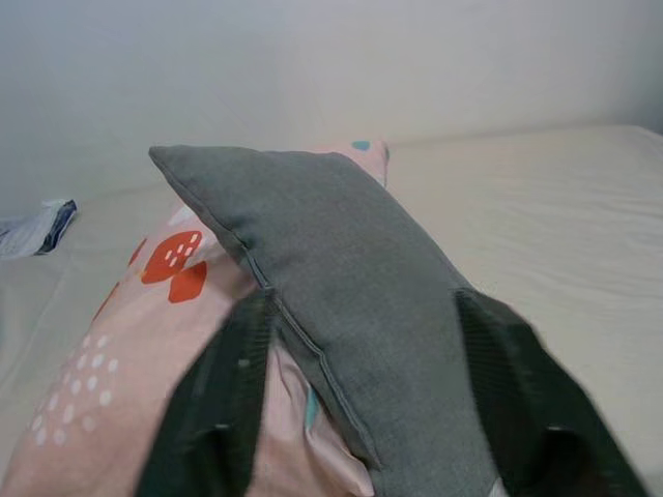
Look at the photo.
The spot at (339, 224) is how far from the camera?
Its depth is about 37.0 centimetres.
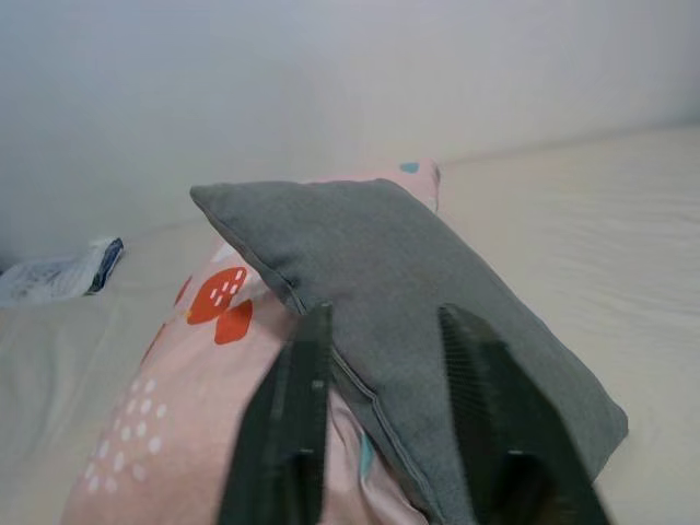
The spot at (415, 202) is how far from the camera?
Its depth is about 46.2 centimetres.
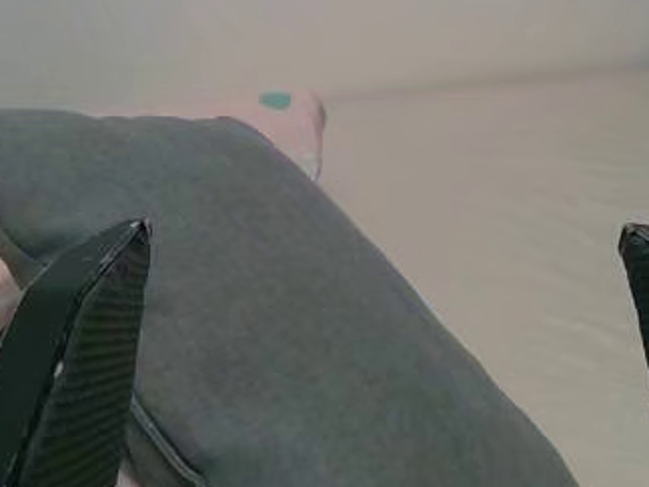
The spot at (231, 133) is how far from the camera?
Its depth is about 51.8 centimetres.
